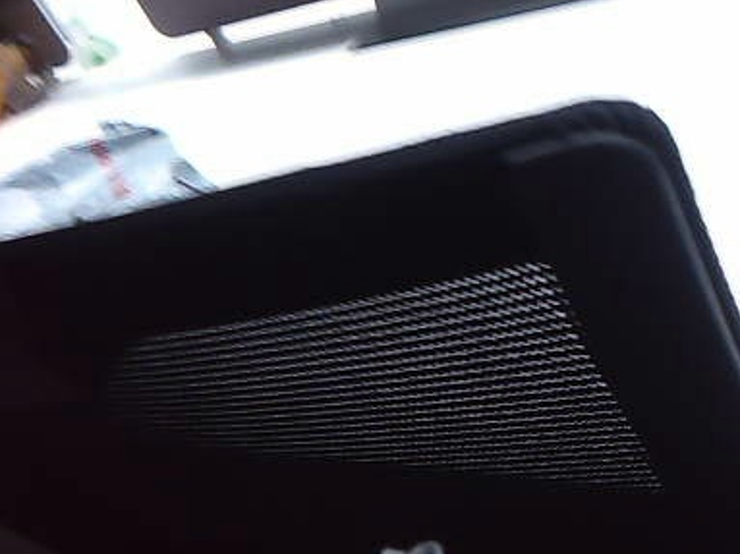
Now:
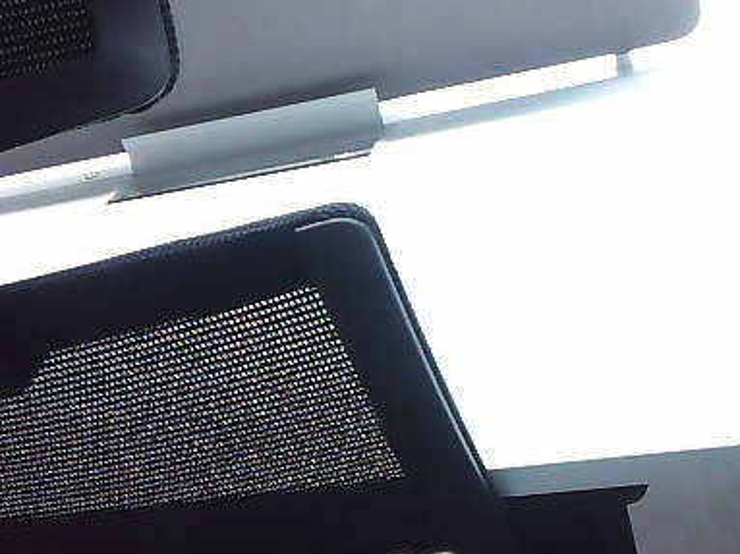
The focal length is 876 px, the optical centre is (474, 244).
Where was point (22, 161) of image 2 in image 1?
[270, 3]
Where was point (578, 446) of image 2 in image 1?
out of view
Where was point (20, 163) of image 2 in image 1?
[269, 5]
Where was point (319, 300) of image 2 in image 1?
[556, 280]
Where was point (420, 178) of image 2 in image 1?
[715, 17]
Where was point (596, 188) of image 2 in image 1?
out of view
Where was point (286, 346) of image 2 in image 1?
[502, 343]
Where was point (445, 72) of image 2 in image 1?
out of view
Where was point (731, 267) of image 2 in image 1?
out of view
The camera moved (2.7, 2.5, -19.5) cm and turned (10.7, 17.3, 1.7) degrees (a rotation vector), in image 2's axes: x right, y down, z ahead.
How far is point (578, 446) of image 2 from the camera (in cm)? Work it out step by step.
Match in image 1: out of view, so can't triangulate
Depth ≈ 55.5 cm
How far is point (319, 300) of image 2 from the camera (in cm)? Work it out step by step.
Match in image 1: (556, 280)
Lens distortion: small
With the camera's turn undone = (556, 280) rotated by (-10.7, -17.3, -1.7) degrees = (290, 452)
Shift in y = 452 - 300 = 152 px
Pixels from centre = 452 - 244 = 208 px
Depth = (focal length × move down - pixels from centre × move ahead) / shift = (876 × 2.5 - 208 × (-19.5)) / 152 = (2190 - (-4056)) / 152 = 6246 / 152 = 41.1 cm
